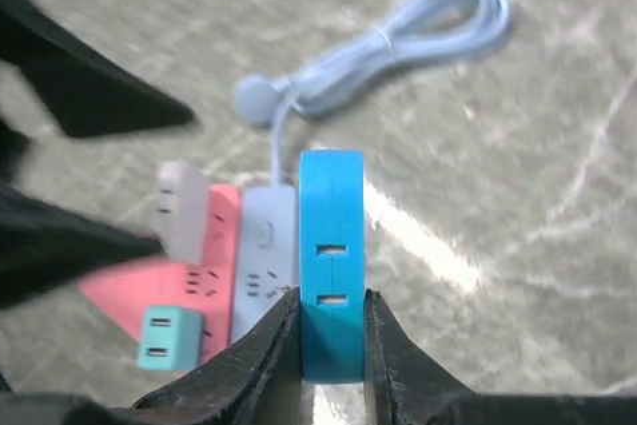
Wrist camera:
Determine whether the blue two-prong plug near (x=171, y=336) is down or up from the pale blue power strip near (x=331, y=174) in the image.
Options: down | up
down
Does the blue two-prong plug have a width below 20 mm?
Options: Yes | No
No
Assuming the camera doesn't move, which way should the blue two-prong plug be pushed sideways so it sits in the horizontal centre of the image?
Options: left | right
right
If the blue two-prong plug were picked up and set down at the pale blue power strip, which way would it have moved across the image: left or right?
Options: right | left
right
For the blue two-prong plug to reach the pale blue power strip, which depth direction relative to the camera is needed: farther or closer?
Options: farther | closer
closer
